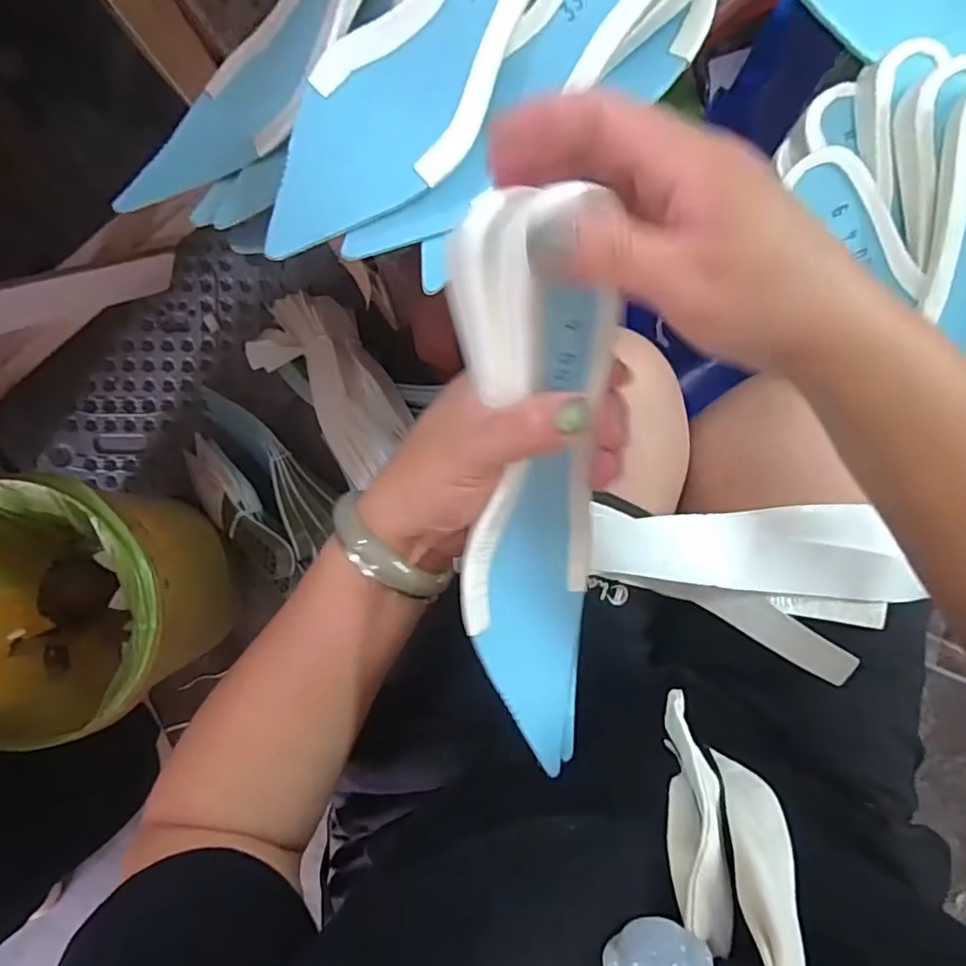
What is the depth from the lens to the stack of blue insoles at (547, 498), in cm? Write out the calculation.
Opposite edges: (529, 188), (550, 775)
True span across the line of sight: about 27.2 cm
Span in pixels = sqrt((550 - 529)^2 + (775 - 188)^2) = 587 px
Focal length: about 600 px
Depth = focal length * true span / span in pixels = 600 * 27.2 / 587 = 27.8 cm
